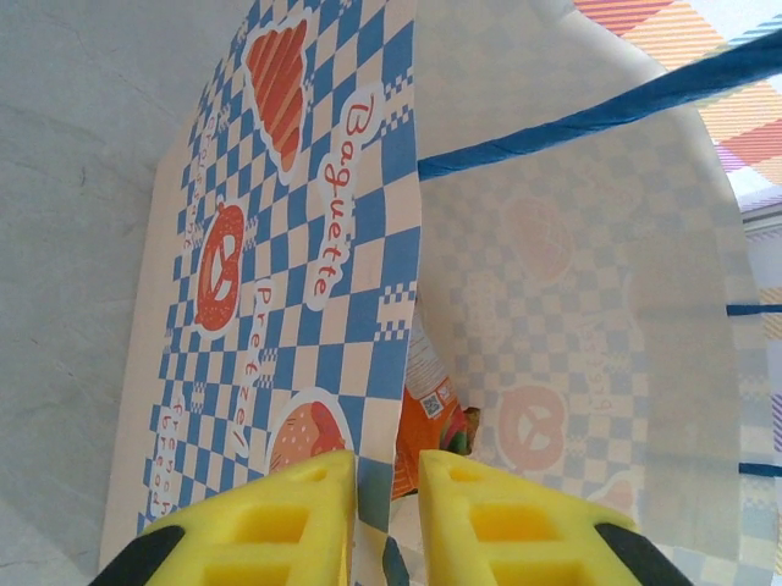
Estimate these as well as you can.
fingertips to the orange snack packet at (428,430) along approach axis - 5.9 in
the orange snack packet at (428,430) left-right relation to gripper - right
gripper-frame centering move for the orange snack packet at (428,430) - right: 1.0 in, down: 4.8 in
